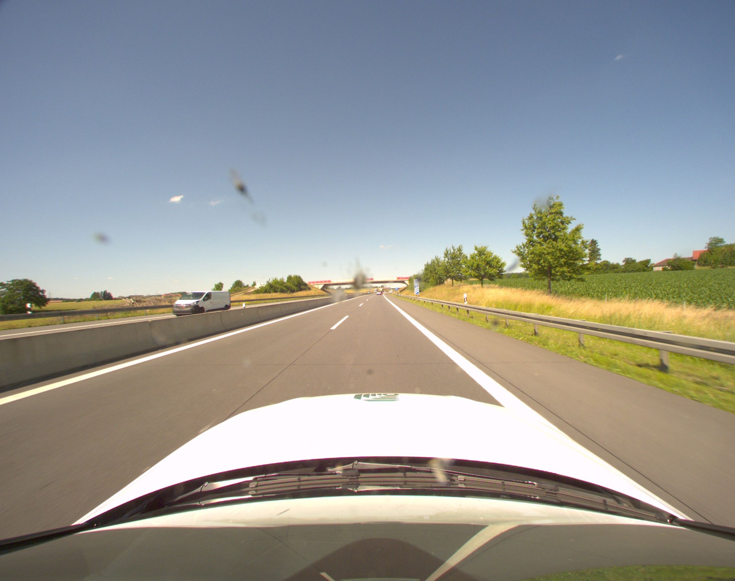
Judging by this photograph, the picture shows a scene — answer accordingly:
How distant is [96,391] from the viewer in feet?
14.2

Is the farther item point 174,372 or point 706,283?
point 706,283

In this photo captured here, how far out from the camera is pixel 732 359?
3.74 m

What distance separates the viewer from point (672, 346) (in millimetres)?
4520

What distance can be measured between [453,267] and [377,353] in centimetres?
4503

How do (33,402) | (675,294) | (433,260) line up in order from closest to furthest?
1. (33,402)
2. (675,294)
3. (433,260)

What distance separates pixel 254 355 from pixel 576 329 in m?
7.83

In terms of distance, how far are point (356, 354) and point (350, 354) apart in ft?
0.47

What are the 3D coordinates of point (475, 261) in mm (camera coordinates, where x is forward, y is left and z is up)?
(35509, -13353, 3479)

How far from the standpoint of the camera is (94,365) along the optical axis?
6.08 meters

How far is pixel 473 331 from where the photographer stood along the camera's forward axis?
32.8ft

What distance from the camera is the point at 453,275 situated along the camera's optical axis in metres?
47.4

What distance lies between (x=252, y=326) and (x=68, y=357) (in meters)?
6.88

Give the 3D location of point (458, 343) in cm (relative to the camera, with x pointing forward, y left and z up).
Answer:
(766, -238, -150)

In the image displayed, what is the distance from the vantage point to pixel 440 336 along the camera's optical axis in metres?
8.87

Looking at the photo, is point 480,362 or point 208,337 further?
point 208,337

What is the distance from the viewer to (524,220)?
22.4 meters

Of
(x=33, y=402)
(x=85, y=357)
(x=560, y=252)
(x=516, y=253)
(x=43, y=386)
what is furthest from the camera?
(x=516, y=253)

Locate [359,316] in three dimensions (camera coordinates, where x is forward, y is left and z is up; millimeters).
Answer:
(16538, 755, -1637)

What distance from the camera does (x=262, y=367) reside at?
221 inches

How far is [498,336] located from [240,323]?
10.8 metres

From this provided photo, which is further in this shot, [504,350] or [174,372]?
[504,350]

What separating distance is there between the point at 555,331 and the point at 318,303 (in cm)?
2290
